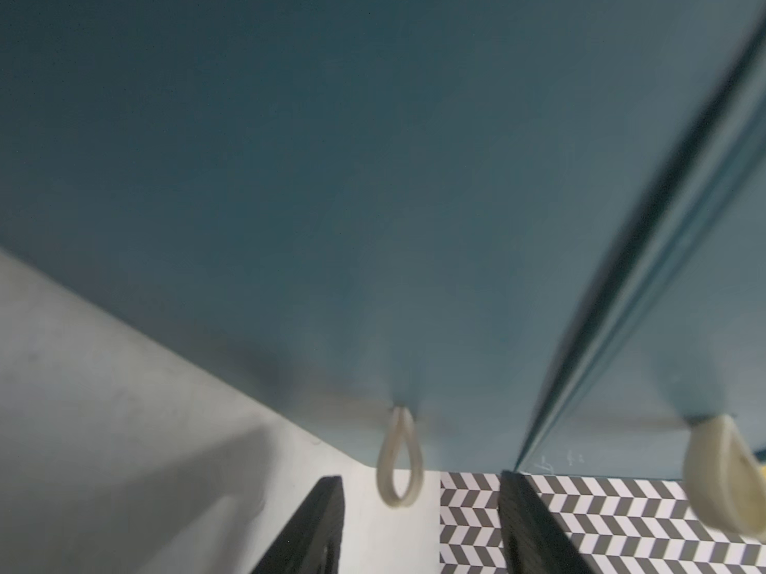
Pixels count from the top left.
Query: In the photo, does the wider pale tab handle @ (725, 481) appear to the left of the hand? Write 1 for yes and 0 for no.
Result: 0
